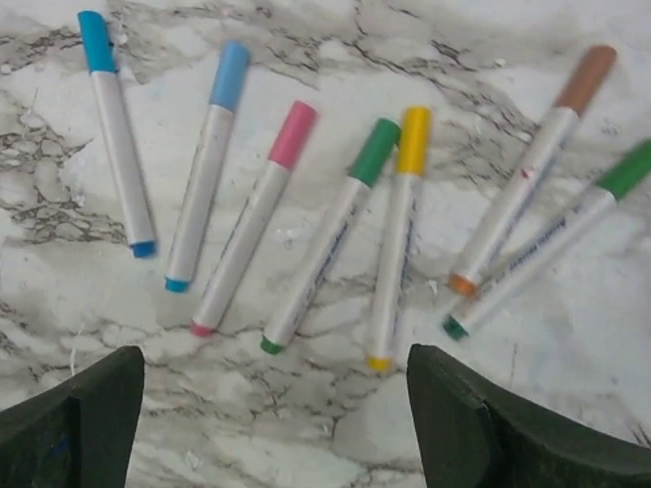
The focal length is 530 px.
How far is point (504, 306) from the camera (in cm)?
24.3
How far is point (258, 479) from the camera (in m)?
0.271
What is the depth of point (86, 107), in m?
0.268
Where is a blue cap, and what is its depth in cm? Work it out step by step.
Position in the image: (234, 64)
Opposite edges: (222, 106), (239, 43)
Apparent size = sqrt((239 - 222)^2 + (106 - 43)^2) = 65 px
Physical size ≈ 3.0 cm
Distance = focal length * physical size / apparent size = 530 * 3.0 / 65 = 24.5 cm
